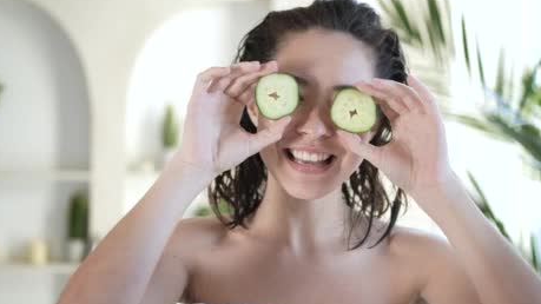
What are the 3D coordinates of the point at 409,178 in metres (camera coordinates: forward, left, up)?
(1.56, -0.24, -0.05)

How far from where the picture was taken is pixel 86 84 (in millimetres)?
5655

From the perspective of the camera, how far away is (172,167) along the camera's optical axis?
5.08 feet

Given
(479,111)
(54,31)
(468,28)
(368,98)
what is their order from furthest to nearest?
(54,31) → (468,28) → (479,111) → (368,98)

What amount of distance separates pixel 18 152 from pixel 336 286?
177 inches

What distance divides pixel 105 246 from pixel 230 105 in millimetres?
327

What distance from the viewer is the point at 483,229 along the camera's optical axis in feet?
5.01

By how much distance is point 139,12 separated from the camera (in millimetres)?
5645

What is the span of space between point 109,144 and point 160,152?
0.40 meters

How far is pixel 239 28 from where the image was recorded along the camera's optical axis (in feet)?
19.8

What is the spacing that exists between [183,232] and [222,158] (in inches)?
7.3

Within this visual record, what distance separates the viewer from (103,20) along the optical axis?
221 inches

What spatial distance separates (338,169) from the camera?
1.56 metres

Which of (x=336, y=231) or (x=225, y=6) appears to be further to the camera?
(x=225, y=6)

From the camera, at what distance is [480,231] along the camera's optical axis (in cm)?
152

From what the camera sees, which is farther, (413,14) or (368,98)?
(413,14)

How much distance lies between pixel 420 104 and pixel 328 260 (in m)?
0.36

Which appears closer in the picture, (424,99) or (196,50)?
(424,99)

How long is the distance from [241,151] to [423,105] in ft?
1.05

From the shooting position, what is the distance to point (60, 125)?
585 centimetres

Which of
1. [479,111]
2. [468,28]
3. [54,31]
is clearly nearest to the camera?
[479,111]

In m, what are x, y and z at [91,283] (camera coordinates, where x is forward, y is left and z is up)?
(1.49, 0.29, -0.22)

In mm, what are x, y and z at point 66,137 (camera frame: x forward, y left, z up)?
(5862, 1321, 95)
